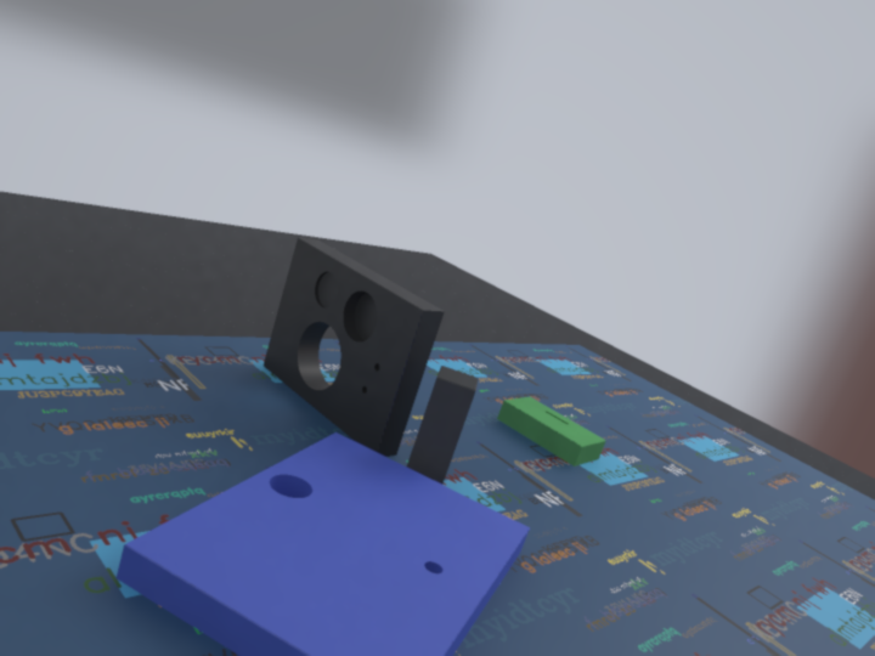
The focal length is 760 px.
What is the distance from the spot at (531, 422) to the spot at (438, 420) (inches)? 7
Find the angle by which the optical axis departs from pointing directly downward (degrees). 75
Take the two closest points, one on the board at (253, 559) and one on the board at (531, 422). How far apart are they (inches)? 7
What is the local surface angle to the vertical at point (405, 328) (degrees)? 0
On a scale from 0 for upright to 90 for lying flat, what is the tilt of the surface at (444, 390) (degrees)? 0
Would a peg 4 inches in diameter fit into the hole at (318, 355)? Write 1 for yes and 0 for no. 0
